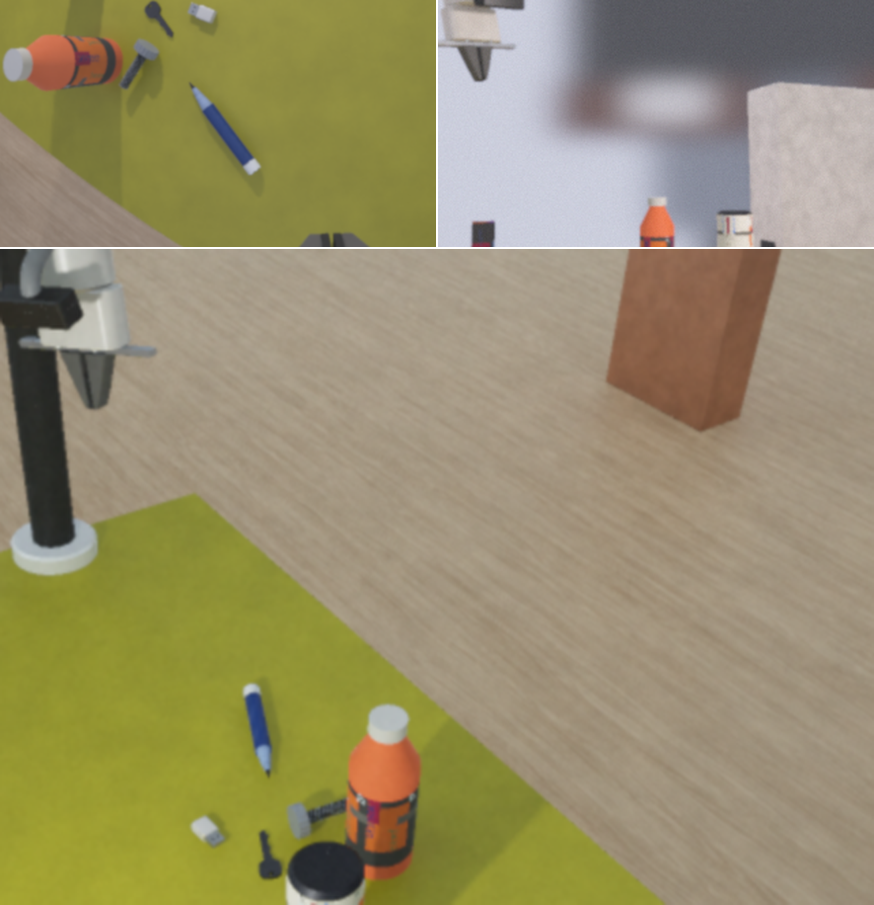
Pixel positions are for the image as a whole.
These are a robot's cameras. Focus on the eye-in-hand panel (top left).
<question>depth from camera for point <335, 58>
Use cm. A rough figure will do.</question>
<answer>37 centimeters</answer>
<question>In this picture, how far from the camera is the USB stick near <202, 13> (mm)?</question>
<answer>406 millimeters</answer>
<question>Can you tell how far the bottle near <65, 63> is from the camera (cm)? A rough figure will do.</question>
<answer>36 centimeters</answer>
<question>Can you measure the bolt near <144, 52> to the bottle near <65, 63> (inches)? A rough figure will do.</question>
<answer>4 inches</answer>
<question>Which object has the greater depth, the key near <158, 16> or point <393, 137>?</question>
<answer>the key near <158, 16></answer>
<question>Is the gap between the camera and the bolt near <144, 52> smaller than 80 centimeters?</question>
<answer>yes</answer>
